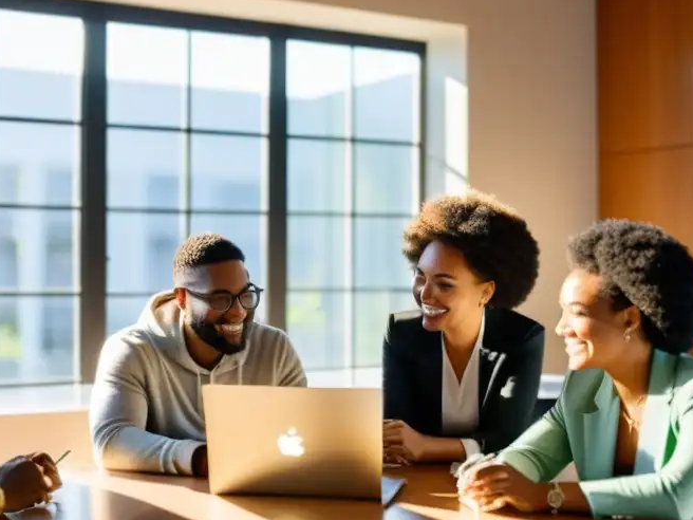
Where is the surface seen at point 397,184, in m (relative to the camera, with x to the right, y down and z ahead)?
(0.26, -0.38, 5.52)

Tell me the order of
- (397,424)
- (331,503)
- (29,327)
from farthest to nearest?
(29,327) → (397,424) → (331,503)

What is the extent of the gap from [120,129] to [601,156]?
2573 millimetres

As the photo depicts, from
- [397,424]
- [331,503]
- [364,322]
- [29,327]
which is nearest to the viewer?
[331,503]

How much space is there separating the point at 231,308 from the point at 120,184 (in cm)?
210

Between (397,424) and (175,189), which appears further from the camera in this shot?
(175,189)

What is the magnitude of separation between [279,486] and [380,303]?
3.25 m

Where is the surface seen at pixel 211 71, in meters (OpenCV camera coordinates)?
(-0.61, -0.86, 4.95)

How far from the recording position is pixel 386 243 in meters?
5.47

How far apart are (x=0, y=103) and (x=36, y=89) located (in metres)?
0.17

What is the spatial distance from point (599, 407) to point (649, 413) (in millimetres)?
131

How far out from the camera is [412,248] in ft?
10.2

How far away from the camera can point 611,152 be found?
18.9 ft

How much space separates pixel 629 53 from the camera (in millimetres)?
5652

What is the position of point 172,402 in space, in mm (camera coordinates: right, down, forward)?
(-455, 372, 2811)

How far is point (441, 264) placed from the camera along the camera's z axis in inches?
115

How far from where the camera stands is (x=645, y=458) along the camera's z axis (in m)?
2.14

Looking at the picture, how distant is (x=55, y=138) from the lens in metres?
4.56

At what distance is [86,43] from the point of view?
4.61 m

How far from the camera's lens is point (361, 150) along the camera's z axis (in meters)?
5.38

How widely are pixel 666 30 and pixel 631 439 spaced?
366 cm

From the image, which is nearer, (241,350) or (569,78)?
(241,350)

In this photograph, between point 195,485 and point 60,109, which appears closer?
point 195,485
